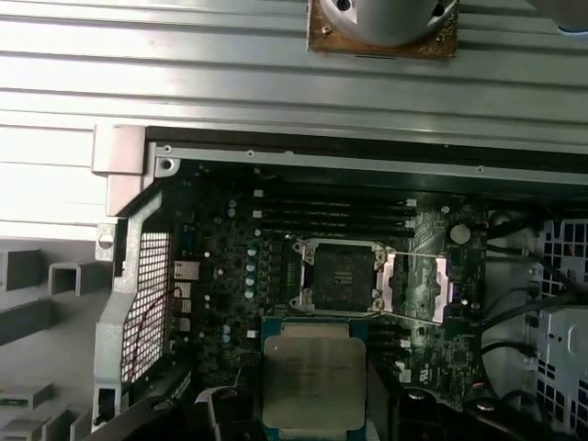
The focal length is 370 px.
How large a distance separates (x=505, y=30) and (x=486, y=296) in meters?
0.286

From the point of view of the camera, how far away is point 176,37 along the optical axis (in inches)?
15.39

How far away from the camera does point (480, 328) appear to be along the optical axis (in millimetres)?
361

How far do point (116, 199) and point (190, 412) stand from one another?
0.152m

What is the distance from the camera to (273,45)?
1.282 feet

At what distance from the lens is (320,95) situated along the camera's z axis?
0.390 m

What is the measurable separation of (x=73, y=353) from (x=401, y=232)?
1.175 feet

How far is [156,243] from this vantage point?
0.275 m

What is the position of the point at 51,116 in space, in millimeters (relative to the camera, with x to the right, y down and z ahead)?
(-259, -117, 389)

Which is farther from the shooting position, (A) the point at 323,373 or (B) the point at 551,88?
(B) the point at 551,88

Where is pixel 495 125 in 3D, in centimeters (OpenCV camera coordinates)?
(21.8, -10.6, 38.8)

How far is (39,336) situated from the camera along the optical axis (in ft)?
1.233

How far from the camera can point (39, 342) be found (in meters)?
0.376

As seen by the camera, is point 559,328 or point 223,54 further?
point 223,54

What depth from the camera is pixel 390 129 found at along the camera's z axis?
0.389 meters

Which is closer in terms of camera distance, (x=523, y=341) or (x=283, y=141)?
(x=283, y=141)

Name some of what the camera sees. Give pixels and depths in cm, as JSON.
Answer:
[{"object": "cpu", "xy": [311, 378], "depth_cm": 14.9}]

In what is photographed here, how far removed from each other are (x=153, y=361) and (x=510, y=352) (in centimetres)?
35.0
